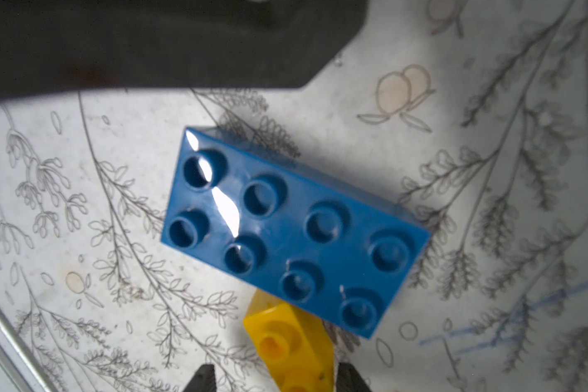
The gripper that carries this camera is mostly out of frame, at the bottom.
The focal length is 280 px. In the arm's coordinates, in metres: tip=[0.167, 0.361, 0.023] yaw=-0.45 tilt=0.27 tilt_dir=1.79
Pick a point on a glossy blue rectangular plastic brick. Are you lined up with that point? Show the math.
Glossy blue rectangular plastic brick: pixel (321, 243)
Where the gripper would land: (276, 379)
Offset right in the image ≈ 0.013 m
Offset up in the image ≈ 0.052 m
Image right, in the arm's axes = (cos(yaw), sin(yaw)) = (cos(-0.45), sin(-0.45)) = (0.900, -0.435)
Image up, in the arm's axes = (-sin(yaw), cos(yaw)) = (0.435, 0.900)
Move = offset right × image right + offset up × image up = 0.013 × (0.900, -0.435) + 0.052 × (0.435, 0.900) = (0.034, 0.041) m
Goal = tip + move = (0.167, 0.361) + (0.034, 0.041) = (0.201, 0.402) m
Distance to move = √(0.034² + 0.041²) = 0.053 m
Lined up (within 0.02 m)? 0.053 ≥ 0.02, so no
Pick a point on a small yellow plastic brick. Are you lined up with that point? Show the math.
Small yellow plastic brick: pixel (288, 335)
Where the gripper would land: (276, 379)
Offset right in the image ≈ 0.004 m
Offset up in the image ≈ 0.023 m
Image right, in the arm's axes = (cos(yaw), sin(yaw)) = (cos(-0.45), sin(-0.45)) = (0.900, -0.435)
Image up, in the arm's axes = (-sin(yaw), cos(yaw)) = (0.435, 0.900)
Move = offset right × image right + offset up × image up = 0.004 × (0.900, -0.435) + 0.023 × (0.435, 0.900) = (0.014, 0.019) m
Goal = tip + move = (0.167, 0.361) + (0.014, 0.019) = (0.181, 0.380) m
Distance to move = √(0.014² + 0.019²) = 0.024 m
Lined up (within 0.02 m)? 0.024 ≥ 0.02, so no
